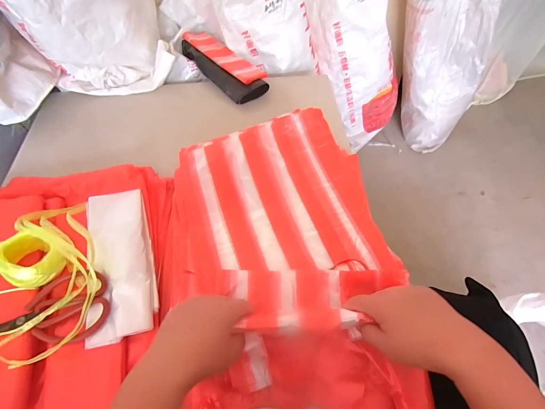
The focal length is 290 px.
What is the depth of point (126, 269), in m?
0.487
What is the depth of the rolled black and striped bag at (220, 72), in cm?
81.7
